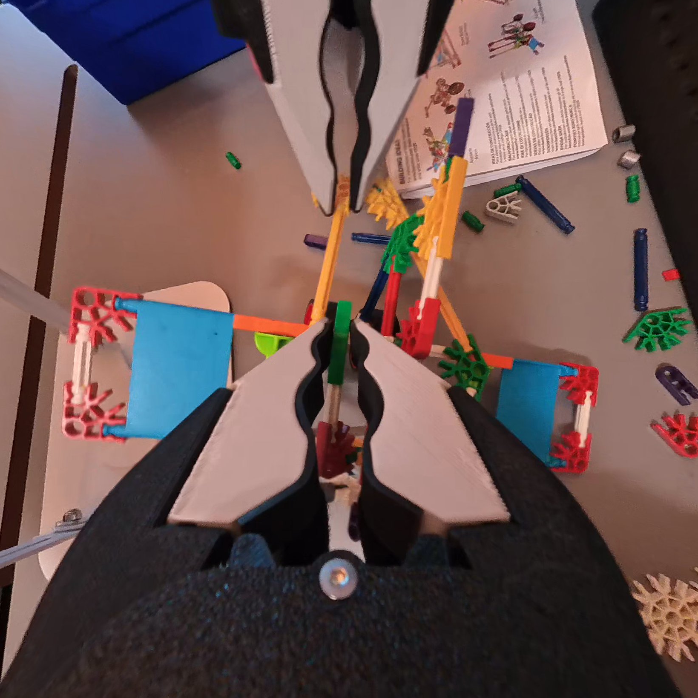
Question: From the camera, how far is the point at [510, 26]?
Answer: 267 millimeters

Question: what depth is the instruction booklet seen at [527, 77] at
Answer: 254 millimeters

Question: Where along the depth axis is the blue bin seen at [124, 15], counting from the camera?
Answer: 294 millimeters

Question: From the camera, how far is the point at [694, 489]?
Answer: 191 millimeters

Question: I want to know how far the point at [331, 145] is from the camera.
Answer: 164 millimeters

Question: Say the depth of the point at [396, 432].
Answer: 80 millimeters

Question: How far off is the instruction booklet seen at [527, 77] from the blue bin seen at [124, 15]?
Answer: 330 millimeters

Question: When you look at this picture and think about how far things are from the camera, which would you say is nearer, the point at [144, 335] or the point at [624, 491]?
Answer: The point at [144, 335]

